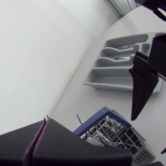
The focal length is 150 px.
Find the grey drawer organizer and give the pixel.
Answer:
(100, 83)

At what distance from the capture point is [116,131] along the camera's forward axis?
0.32m

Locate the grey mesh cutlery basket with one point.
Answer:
(113,131)

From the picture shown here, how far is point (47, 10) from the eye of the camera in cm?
83.2

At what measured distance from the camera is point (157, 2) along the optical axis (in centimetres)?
10.4

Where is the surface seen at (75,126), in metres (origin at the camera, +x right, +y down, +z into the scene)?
(-0.026, 0.189, 0.612)

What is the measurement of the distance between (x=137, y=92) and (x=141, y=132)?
0.26 metres

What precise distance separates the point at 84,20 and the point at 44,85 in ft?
1.91

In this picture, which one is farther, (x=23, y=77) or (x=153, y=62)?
(x=23, y=77)

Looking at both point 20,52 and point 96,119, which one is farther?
point 20,52

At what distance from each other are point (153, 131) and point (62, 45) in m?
0.72

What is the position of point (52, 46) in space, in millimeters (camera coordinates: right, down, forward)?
(-177, -223, 848)

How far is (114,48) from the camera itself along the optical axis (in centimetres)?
69.3

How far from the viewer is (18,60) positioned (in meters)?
0.71

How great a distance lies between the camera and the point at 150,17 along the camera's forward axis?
2.263 ft

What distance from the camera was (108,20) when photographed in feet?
3.94

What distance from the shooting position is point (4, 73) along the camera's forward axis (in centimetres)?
66.6

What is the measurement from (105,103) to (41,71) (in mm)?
415

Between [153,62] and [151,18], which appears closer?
[153,62]
